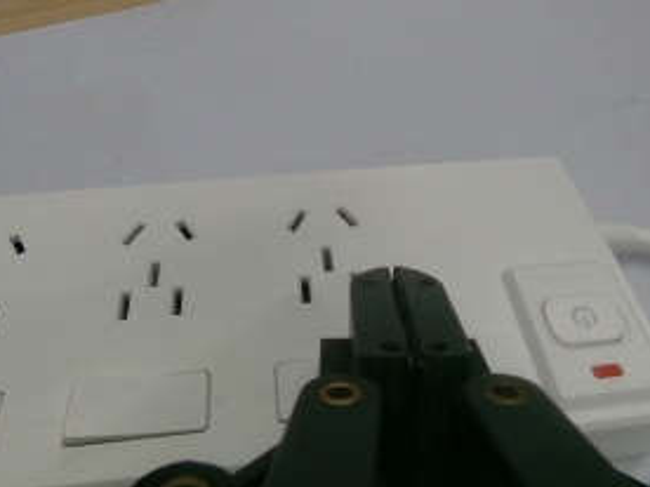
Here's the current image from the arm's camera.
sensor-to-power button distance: 122 millimetres
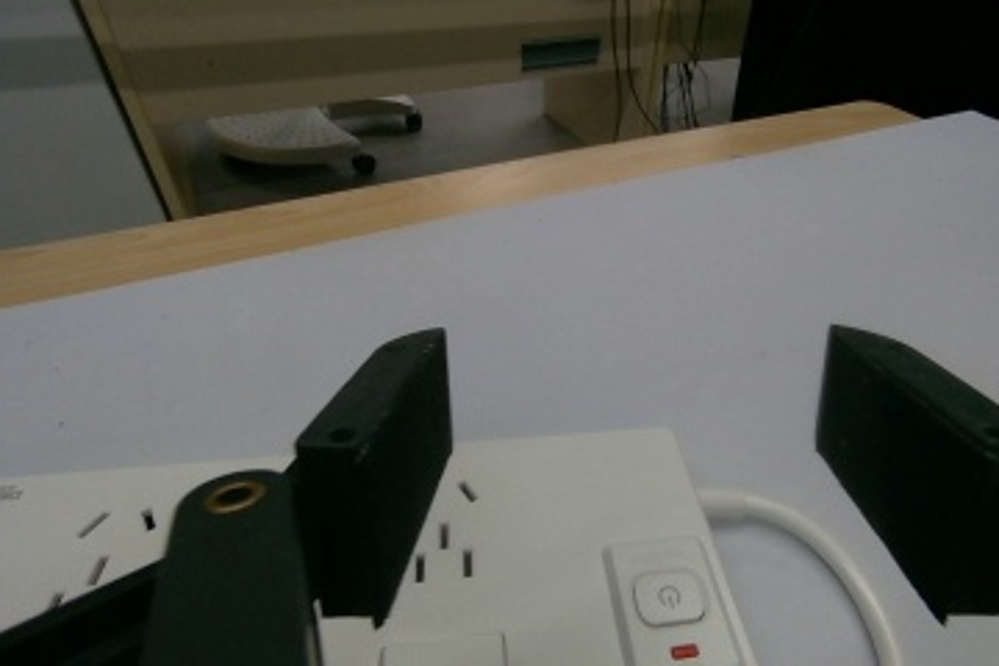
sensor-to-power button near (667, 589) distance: 160 millimetres
